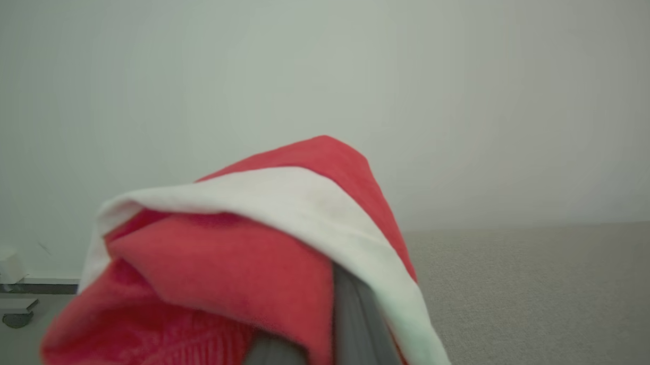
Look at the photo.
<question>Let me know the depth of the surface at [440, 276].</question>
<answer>Roughly 346 mm</answer>
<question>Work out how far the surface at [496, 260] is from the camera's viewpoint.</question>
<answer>Roughly 365 mm</answer>
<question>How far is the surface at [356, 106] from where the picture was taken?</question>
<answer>Roughly 635 mm</answer>
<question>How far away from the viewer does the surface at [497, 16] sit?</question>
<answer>Roughly 578 mm</answer>
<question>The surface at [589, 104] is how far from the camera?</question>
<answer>Roughly 641 mm</answer>
